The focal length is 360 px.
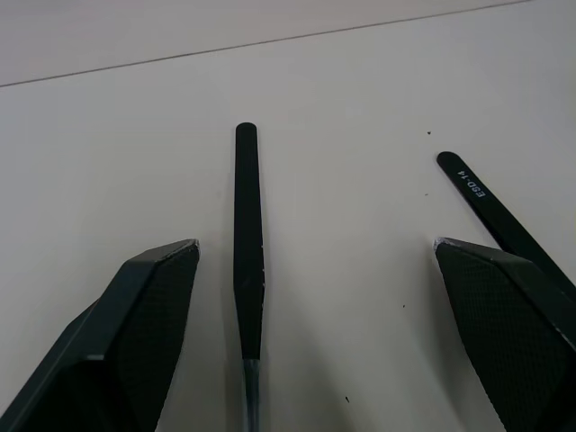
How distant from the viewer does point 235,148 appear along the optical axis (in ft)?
0.421

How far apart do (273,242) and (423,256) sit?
46mm

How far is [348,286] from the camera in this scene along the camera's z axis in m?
0.099

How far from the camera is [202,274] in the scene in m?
0.099

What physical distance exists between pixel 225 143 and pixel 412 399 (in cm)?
10.0

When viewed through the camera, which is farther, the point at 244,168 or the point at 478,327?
the point at 244,168

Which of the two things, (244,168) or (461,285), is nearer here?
(461,285)

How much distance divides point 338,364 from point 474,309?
0.113 ft

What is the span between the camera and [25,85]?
0.151m

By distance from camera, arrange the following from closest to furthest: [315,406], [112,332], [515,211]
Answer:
[112,332]
[315,406]
[515,211]

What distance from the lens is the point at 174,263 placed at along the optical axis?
81mm

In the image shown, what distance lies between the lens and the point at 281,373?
0.279ft

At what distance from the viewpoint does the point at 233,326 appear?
0.298 feet

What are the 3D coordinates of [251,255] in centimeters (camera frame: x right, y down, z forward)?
(-1.1, 1.1, 10.2)

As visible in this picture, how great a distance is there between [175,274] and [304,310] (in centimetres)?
3.5

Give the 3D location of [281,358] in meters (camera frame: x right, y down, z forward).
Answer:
(-0.002, 0.035, 0.087)

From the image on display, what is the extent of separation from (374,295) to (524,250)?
0.051m

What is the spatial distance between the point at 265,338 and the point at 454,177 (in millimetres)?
87

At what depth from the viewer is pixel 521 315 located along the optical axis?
64 millimetres

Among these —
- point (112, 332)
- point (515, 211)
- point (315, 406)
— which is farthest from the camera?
point (515, 211)

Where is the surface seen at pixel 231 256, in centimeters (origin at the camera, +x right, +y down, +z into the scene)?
(-1.6, 1.2, 10.3)

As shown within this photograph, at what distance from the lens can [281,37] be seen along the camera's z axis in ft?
0.583

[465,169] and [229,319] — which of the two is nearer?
[229,319]
